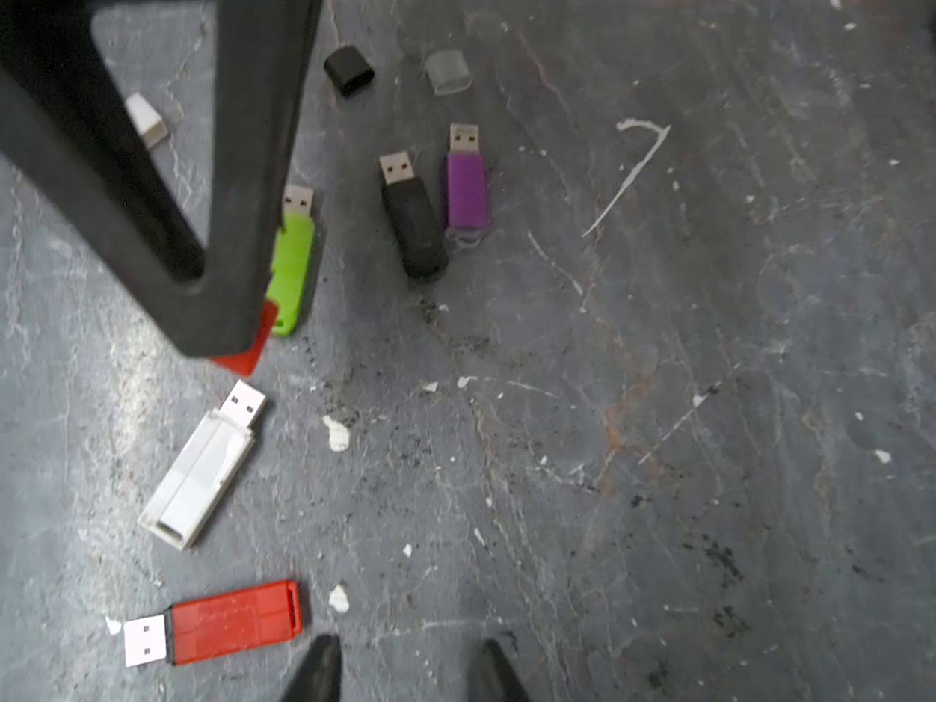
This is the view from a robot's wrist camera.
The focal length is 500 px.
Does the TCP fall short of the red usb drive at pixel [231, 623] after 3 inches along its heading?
no
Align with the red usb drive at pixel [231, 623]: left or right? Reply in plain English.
With respect to the fingers, the red usb drive at pixel [231, 623] is located on the left.
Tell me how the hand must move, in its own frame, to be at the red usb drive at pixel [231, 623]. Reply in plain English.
In the gripper's own frame, the offset from the fingertips to the red usb drive at pixel [231, 623] is 2.3 inches left, 2.0 inches down and 1.9 inches forward.
